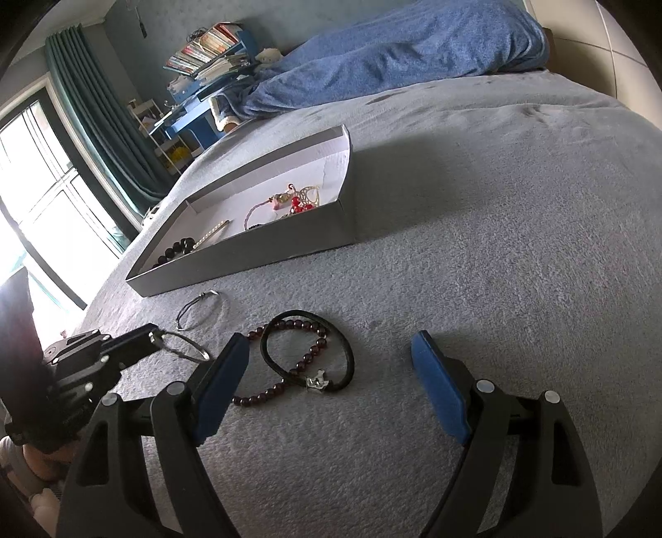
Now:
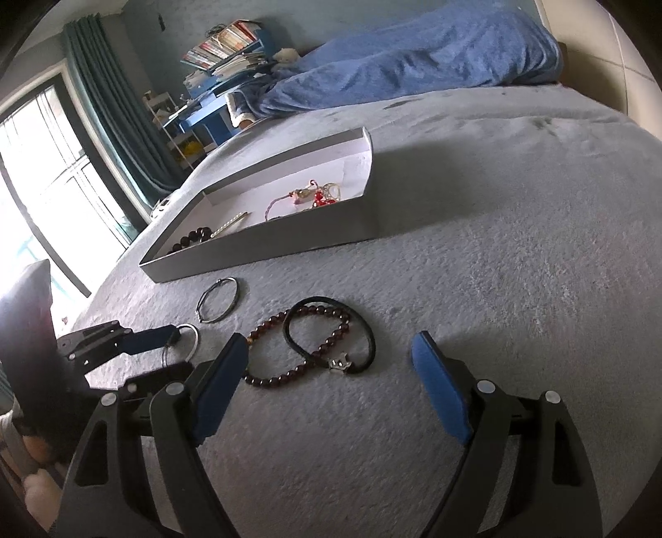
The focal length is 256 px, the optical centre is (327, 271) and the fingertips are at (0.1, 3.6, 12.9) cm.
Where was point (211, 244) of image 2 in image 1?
[193, 257]
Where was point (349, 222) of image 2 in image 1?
[327, 227]
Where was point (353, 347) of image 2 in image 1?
[331, 364]
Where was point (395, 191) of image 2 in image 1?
[376, 190]
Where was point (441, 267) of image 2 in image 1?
[424, 274]
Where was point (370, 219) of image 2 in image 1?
[348, 223]
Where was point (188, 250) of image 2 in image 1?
[171, 264]
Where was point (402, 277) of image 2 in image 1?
[382, 286]
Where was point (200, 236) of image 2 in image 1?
[183, 248]
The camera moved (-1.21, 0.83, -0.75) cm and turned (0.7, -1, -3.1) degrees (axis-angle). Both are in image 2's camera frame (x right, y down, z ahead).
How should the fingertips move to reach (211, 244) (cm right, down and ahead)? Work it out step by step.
In image 1: (193, 257)
Lens distortion: too large to triangulate
Estimated depth: about 21.1 cm
Right of the camera: about -10.4 cm
Down from the camera: about -2.4 cm
Offset = (right, down, depth) - fingertips = (-10.4, -2.4, 21.1) - (0.1, 3.6, 12.9) = (-10.5, -6.0, 8.2) cm
Would closing now pinch that exact spot? no
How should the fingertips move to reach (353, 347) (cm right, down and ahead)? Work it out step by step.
In image 1: (331, 364)
Lens distortion: small
Without the rotation = (331, 364) rotated by (-0.7, 1, 3.1) degrees = (330, 368)
Parallax in x = 330 - 353 = -23 px
Pixels from centre = 330 - 327 = 3 px
Depth = (focal length * move right - pixels from centre * move ahead) / parallax = (256 * (-1.21) - 3 * (-0.75)) / (-23) = (-309.76 - (-2.25)) / (-23) = -307.51 / (-23) = 13.4 cm
Right of the camera = (x - centre x) * depth / focal length = (353 - 327) * 13.4 / 256 = 1.4 cm
Down from the camera = (y - centre y) * depth / focal length = (347 - 271) * 13.4 / 256 = 4.0 cm
Offset = (right, down, depth) - fingertips = (1.4, 4.0, 13.4) - (0.1, 3.6, 12.9) = (1.3, 0.4, 0.5) cm
Would closing now pinch that exact spot? yes
